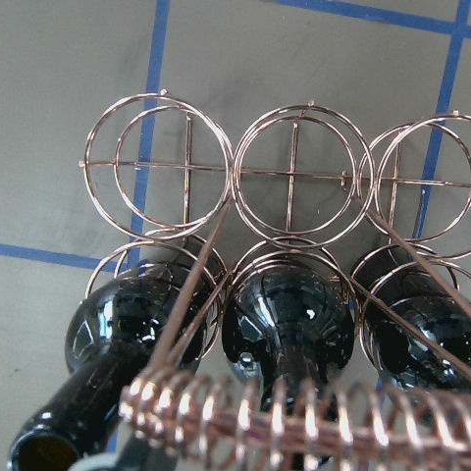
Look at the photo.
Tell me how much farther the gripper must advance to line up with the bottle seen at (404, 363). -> Approx. 8.3 cm.
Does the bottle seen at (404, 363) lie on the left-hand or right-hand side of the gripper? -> Right.
